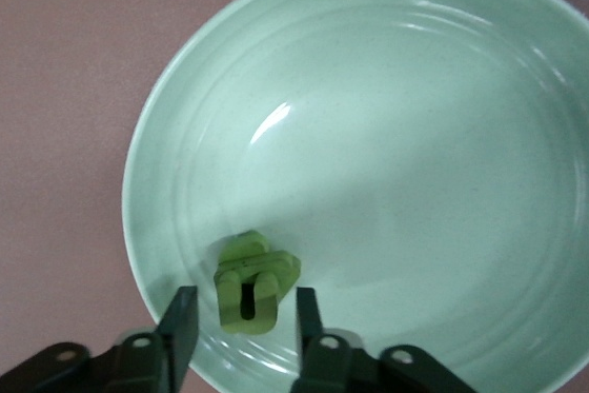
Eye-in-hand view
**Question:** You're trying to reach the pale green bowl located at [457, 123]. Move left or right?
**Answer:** right

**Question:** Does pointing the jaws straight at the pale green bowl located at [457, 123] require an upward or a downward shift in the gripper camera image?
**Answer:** up

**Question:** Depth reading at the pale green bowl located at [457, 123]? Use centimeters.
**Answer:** 16.4 cm

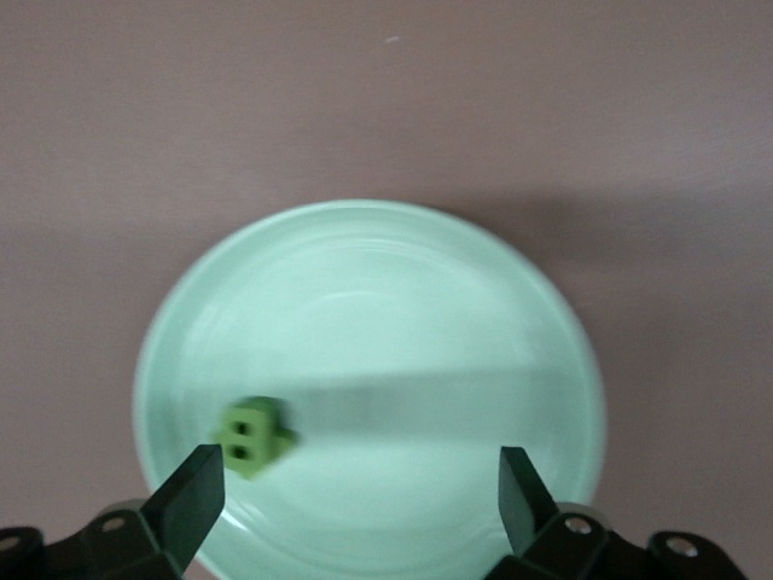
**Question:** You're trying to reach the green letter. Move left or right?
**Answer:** left

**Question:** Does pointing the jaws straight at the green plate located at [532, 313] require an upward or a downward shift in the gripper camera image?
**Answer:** up

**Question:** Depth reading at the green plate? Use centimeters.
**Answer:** 19.7 cm

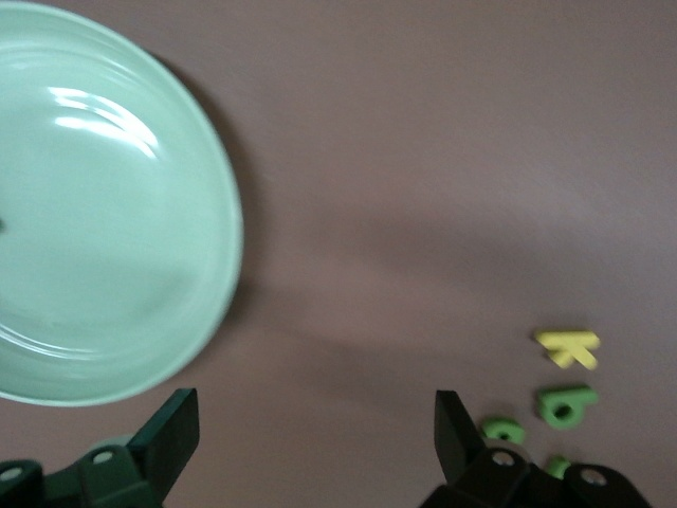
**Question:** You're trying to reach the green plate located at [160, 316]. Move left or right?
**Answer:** left

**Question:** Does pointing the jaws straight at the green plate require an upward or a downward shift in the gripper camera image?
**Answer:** up

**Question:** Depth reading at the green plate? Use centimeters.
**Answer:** 23.1 cm

